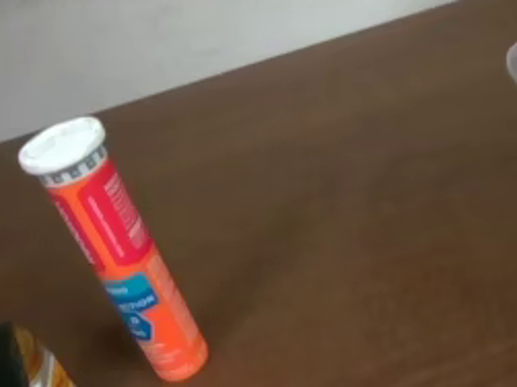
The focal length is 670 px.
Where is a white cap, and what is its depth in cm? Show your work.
Pixel: (71, 138)
Edges: (22, 162), (102, 130)
Apparent size = √((102 − 22)² + (162 − 130)²) = 86 px
Actual size ≈ 3.2 cm
Distance from the camera = focal length × actual size / apparent size = 670 × 3.2 / 86 = 24.9 cm
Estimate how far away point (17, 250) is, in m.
0.460
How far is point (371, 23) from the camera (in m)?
0.639
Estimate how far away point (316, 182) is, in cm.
44.0
